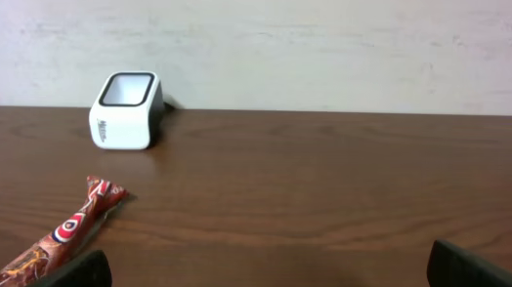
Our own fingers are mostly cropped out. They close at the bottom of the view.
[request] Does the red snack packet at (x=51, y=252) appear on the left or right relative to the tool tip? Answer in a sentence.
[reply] In the photo, the red snack packet at (x=51, y=252) is found to the left of the gripper.
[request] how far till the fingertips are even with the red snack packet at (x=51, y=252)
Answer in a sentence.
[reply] The approach-axis offset between the TCP and the red snack packet at (x=51, y=252) is 5.4 in.
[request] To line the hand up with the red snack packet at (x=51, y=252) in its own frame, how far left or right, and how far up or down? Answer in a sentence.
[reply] It's 7.1 in left and 4.5 in down in the gripper's frame.
